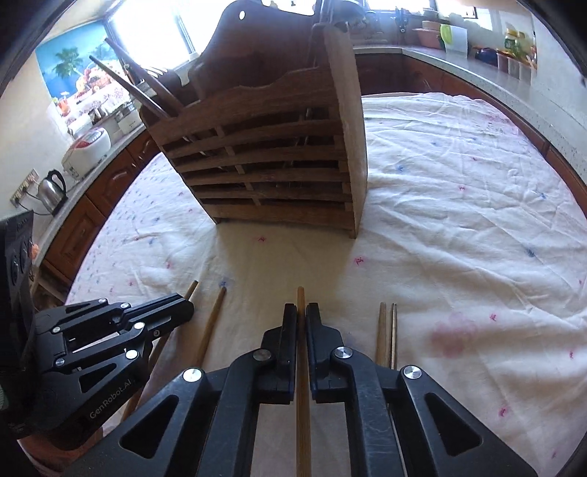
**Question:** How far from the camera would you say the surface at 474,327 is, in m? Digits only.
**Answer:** 0.098

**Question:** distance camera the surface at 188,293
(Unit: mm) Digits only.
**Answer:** 166

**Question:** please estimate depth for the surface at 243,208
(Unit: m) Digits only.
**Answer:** 0.179

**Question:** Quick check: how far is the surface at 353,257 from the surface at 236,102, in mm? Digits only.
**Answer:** 121

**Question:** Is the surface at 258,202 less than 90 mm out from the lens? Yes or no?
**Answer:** No.

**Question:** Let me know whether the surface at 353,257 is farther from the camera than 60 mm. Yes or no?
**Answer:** Yes.

